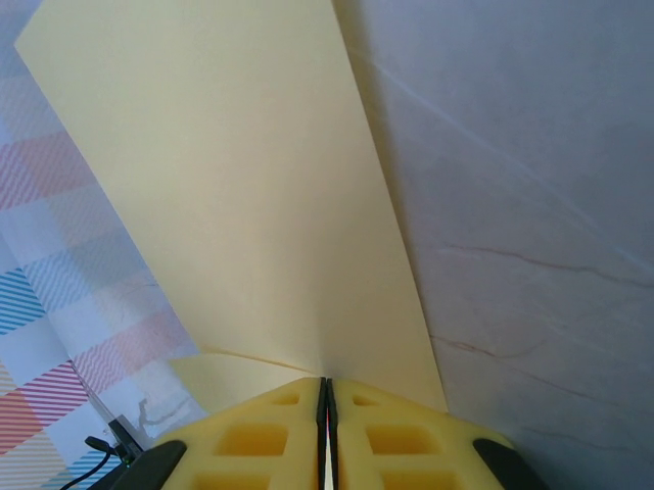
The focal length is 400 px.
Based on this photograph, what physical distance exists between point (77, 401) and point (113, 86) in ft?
2.461

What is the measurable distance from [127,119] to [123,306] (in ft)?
0.449

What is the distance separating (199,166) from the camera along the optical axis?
0.090 meters

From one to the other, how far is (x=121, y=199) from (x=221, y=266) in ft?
0.179

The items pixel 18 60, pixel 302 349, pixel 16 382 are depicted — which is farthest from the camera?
pixel 16 382

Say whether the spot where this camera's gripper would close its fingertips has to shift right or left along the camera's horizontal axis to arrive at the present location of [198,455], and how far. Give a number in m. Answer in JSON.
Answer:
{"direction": "left", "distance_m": 0.020}

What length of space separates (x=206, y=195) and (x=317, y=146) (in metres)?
0.039

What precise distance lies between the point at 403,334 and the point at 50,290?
0.469 m

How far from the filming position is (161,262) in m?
0.134

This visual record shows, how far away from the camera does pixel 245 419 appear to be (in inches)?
2.75

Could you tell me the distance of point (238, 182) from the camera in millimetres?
82

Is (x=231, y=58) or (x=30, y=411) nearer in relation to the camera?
(x=231, y=58)

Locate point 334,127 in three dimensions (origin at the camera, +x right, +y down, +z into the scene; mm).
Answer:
(2, -18, 61)

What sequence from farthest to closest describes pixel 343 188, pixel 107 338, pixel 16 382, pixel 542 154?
pixel 16 382
pixel 107 338
pixel 343 188
pixel 542 154

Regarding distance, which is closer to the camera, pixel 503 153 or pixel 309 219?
pixel 503 153

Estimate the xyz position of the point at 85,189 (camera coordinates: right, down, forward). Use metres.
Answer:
(-0.101, -0.024, 0.170)

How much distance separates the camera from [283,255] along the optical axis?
8.3 cm

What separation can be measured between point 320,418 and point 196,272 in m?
0.063

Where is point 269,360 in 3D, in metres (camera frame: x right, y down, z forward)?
(-0.015, 0.032, 0.110)

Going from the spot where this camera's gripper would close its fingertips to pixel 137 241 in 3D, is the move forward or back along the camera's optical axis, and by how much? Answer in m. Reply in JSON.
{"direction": "forward", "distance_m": 0.048}

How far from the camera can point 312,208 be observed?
0.071 m

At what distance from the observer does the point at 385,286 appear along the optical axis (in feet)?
0.221

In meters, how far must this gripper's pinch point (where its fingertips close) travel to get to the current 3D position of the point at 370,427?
0.026

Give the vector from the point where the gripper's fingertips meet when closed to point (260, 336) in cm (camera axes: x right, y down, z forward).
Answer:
(-1.8, -1.1, 1.4)

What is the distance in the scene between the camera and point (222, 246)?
0.326 ft

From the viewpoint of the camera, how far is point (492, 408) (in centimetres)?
6.3

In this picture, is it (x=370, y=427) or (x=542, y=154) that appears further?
(x=370, y=427)
